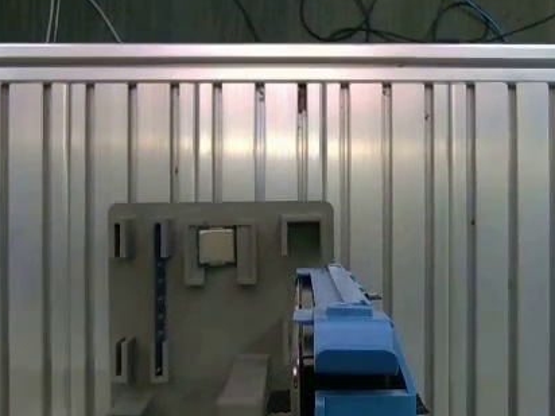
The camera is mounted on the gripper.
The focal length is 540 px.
Q: How far is the floor seen at column 388, row 2 from me, looking through this camera (inches)?
A: 52.9in.
Q: What's the depth to the spot at pixel column 160, row 164 (inches)?
A: 20.0in.
Q: Find the distance between the grey fixture plate seen at column 167, row 345 and the floor seen at column 388, row 2. (Unit: inches)
A: 44.7in.
Q: the spot at pixel column 146, row 92 further than 30in from cam
True or false?
A: False.
Q: Let me know the depth of the grey fixture plate seen at column 167, row 345. (Unit: inches)
A: 19.5in.
Q: how far is it the spot at pixel column 154, row 84 to the spot at pixel column 364, row 365
(Unit: inches)
A: 17.5in.
